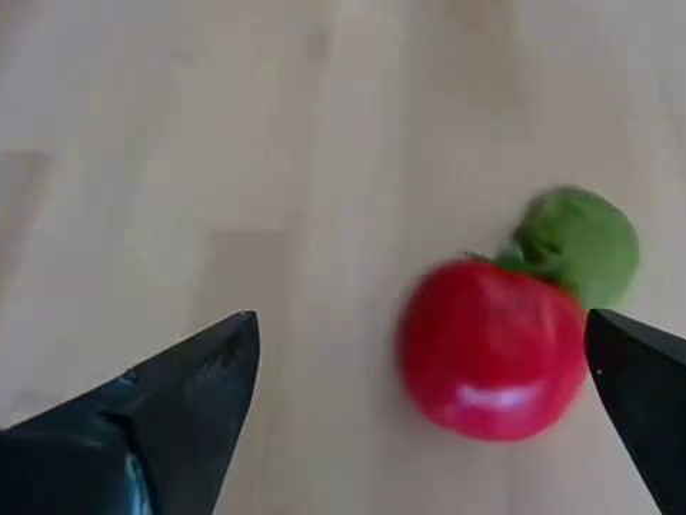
How much farther the spot at (299, 369) is than the spot at (163, 382) from the camera: 117 mm.
The segment joining the spot at (9, 315) and the spot at (406, 255) has a length of 173 mm.
From the viewpoint of this photo, the spot at (0, 406) is 193 mm away.
Looking through the camera, the spot at (406, 255) is about 202 mm away.
